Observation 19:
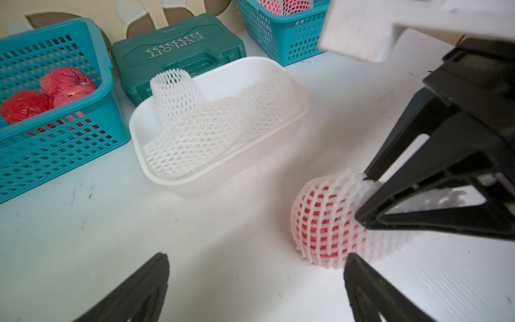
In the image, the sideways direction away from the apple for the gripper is right.
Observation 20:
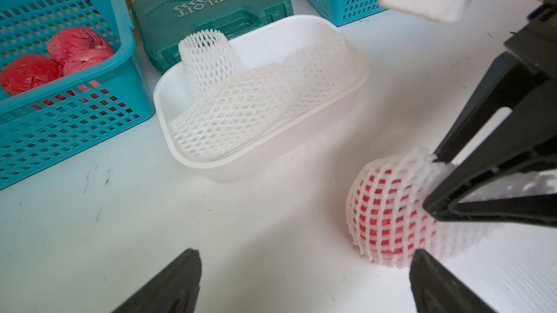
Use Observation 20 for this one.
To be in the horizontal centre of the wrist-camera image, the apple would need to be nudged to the right.
